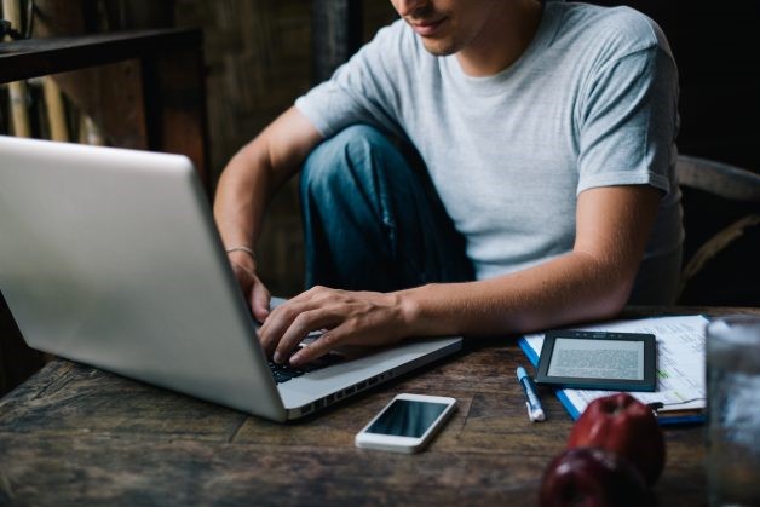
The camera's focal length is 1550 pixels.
- Relative to the camera, is the pen nearer than the red apple seen at column 622, row 432? Reply YES or NO.
= NO.
- Relative to the camera, is the white smartphone nearer than the t-shirt sleeve seen at column 629, row 121? Reply YES or NO.
= YES.
- Relative to the camera, is the spiral notebook nearer than the point at column 632, row 42? Reply YES or NO.
= YES.
- Relative to the camera, is the point at column 445, row 303 nearer than the point at column 183, row 115? Reply YES or NO.
= YES.
